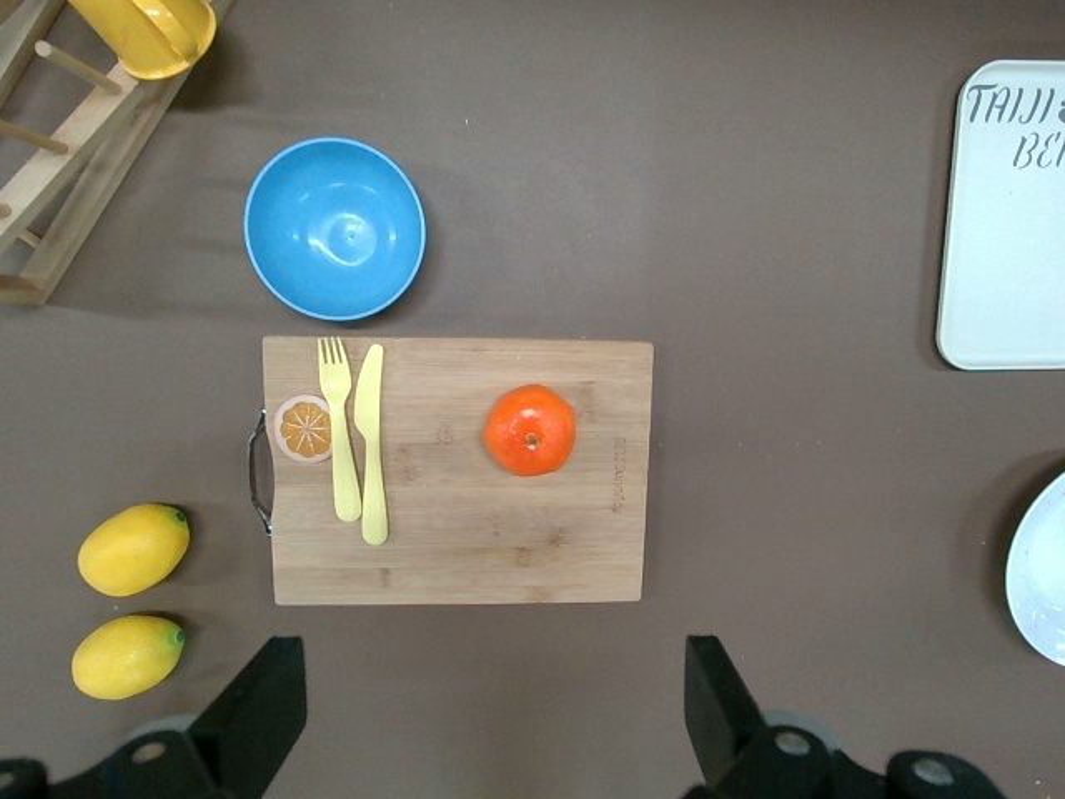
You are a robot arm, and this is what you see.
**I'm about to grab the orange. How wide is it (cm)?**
7.3 centimeters

